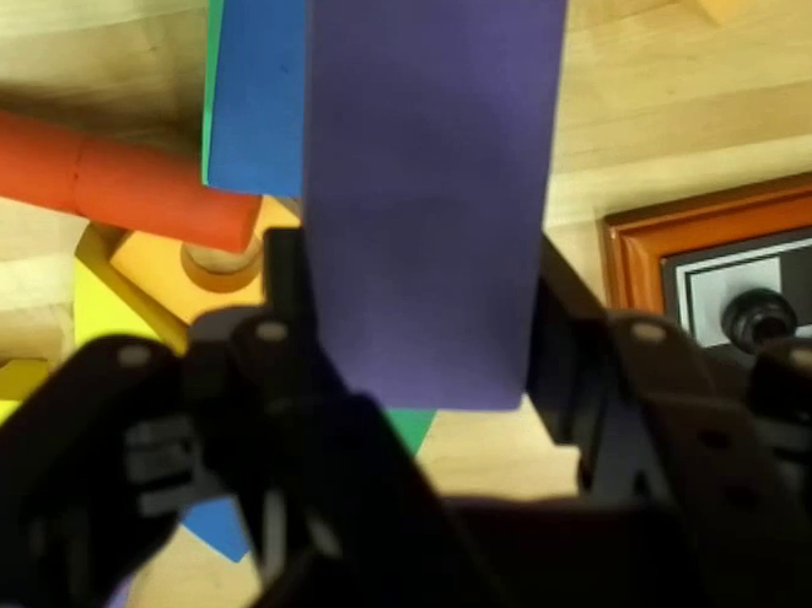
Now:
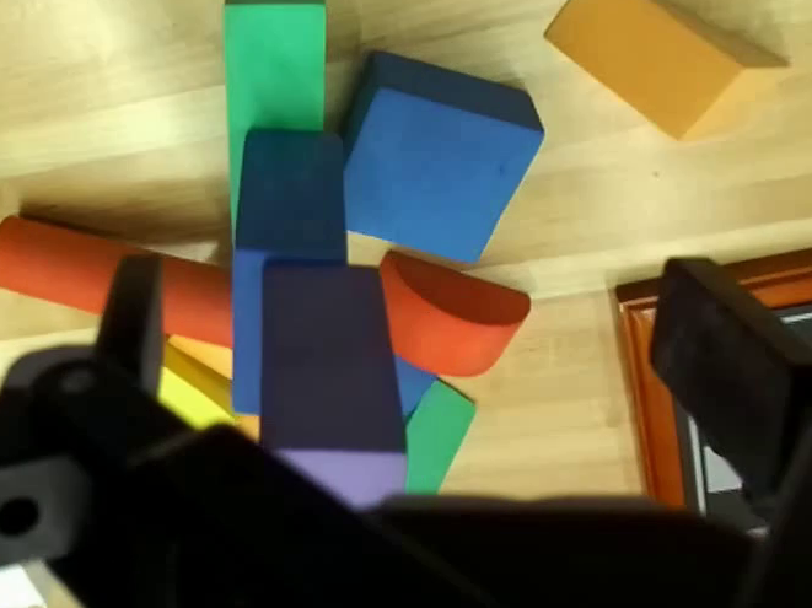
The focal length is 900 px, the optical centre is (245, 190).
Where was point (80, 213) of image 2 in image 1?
[20, 103]
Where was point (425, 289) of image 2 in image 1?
hidden
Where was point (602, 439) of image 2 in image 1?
hidden
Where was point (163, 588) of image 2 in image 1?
on the gripper
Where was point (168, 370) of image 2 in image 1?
[108, 289]
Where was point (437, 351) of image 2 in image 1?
hidden
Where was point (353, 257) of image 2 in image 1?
hidden
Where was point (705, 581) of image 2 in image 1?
on the gripper
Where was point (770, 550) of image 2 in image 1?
on the gripper
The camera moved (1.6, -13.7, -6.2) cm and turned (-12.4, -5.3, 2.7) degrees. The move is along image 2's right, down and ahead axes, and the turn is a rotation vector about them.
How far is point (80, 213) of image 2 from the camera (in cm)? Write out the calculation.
Same point in image 1: (20, 103)
Lens distortion: small
With the camera's turn undone = (20, 103) rotated by (12.4, 5.3, -2.7) degrees = (90, -88)
Parallax in y = -88 - 213 = -301 px
Pixels from centre = -88 - 190 = -278 px
Depth = (focal length * move down - pixels from centre * move ahead) / parallax = (900 * (-13.7) - (-278) * (-6.2)) / (-301) = (-12330 - 1723.6) / (-301) = -14053.6 / (-301) = 46.7 cm
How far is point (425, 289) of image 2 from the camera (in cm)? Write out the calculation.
Same point in image 1: hidden, so can't triangulate
Depth by eye ~ 44.6 cm
